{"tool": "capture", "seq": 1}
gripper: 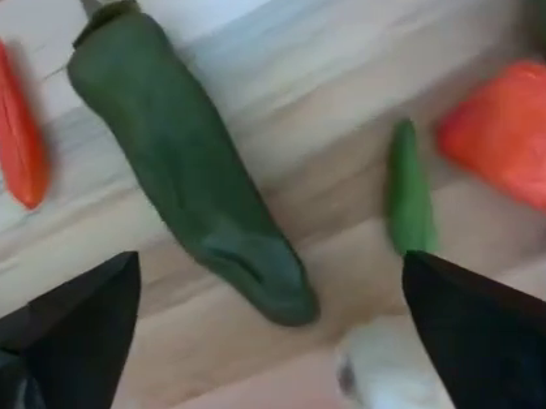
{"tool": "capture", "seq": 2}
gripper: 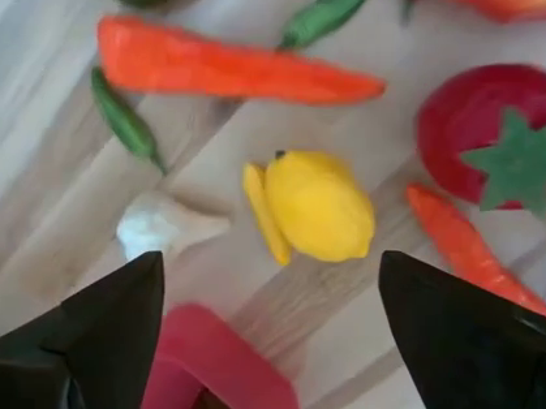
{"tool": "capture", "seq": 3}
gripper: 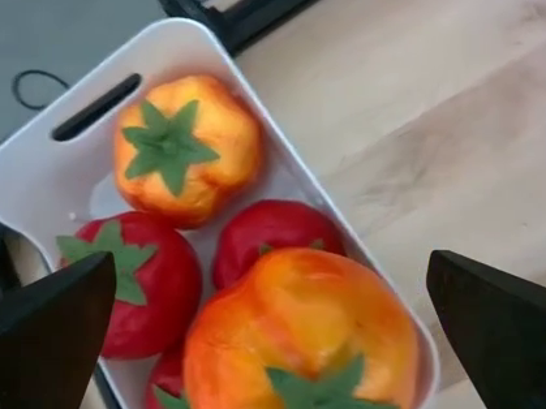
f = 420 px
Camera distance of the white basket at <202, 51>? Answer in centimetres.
I'd say 19.7 centimeters.
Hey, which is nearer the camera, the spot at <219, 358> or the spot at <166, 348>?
The spot at <219, 358> is closer to the camera.
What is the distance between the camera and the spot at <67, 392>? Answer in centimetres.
Roughly 8.0 centimeters from the viewpoint.
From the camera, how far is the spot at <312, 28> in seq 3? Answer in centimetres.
Its depth is about 26.2 centimeters.
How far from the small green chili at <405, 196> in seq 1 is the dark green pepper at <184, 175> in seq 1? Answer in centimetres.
About 7.8 centimeters.
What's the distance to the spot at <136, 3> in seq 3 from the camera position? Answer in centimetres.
About 123.0 centimeters.
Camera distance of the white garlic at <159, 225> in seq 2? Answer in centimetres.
Estimated at 22.8 centimeters.
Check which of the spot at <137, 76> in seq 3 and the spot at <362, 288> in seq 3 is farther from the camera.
The spot at <137, 76> in seq 3 lies farther out.
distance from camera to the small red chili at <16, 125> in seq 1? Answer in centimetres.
The camera is 14.1 centimeters from the small red chili at <16, 125> in seq 1.
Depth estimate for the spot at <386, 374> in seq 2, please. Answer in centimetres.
Somewhere near 29.1 centimeters.
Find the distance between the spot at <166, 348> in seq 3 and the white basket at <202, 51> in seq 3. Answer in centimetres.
It's about 14.1 centimeters.
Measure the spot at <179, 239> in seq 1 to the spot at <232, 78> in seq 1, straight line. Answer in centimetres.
The distance is about 6.0 centimeters.
